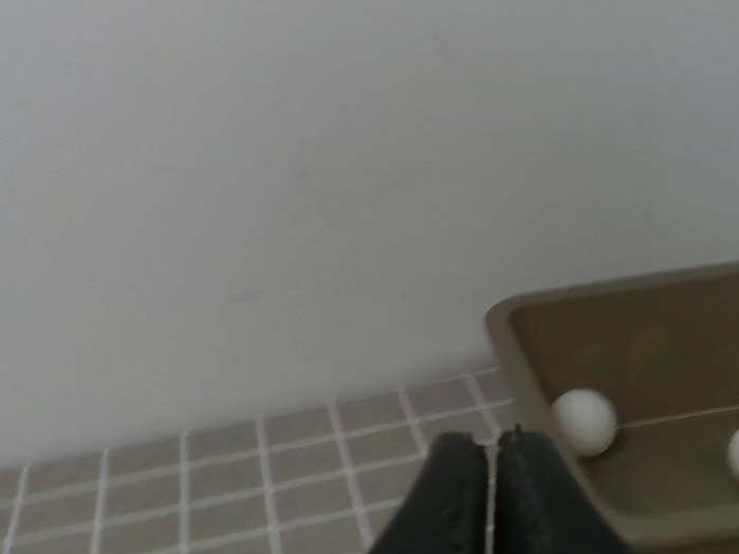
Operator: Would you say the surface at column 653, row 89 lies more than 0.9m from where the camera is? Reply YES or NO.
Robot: NO.
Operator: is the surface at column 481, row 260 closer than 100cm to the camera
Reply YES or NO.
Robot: YES.
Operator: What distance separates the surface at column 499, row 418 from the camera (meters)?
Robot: Somewhere near 0.637m.
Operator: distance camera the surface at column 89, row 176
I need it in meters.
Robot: 0.562m or so.
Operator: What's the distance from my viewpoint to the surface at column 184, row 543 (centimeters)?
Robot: Somewhere near 55.7cm.
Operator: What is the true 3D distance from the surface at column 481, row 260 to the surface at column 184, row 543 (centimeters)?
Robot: Just about 25.4cm.
